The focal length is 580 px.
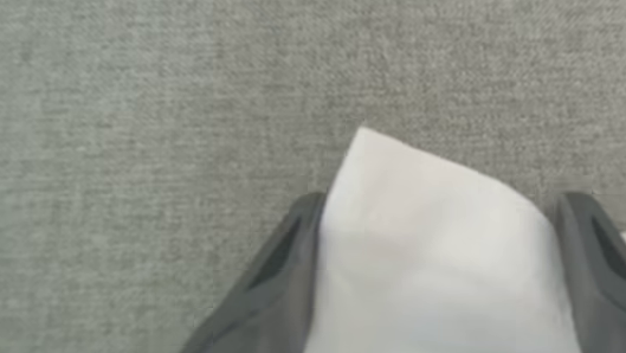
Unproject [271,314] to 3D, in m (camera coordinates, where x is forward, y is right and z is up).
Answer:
(0.078, -0.005, -0.018)

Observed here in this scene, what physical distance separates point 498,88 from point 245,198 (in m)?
0.045

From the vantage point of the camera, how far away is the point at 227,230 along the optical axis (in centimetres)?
9.7

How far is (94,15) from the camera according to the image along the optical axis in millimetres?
111

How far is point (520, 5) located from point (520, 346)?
5.7 centimetres

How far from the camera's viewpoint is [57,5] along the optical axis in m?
0.113

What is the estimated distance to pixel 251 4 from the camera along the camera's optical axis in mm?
104

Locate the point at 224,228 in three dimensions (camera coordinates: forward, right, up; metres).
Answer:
(0.097, -0.014, -0.008)

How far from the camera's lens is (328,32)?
0.100 m

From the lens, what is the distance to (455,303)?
3.47 inches

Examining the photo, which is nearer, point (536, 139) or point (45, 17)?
point (536, 139)

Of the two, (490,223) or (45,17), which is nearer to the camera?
(490,223)

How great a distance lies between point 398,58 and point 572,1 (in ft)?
0.107

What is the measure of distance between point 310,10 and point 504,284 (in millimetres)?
57

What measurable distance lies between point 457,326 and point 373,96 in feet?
0.130

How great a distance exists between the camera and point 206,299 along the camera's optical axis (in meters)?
0.096

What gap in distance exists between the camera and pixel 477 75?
9.4 cm

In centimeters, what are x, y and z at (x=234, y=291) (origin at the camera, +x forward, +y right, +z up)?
(8.2, -1.0, -1.5)

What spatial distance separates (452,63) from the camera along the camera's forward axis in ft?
0.313
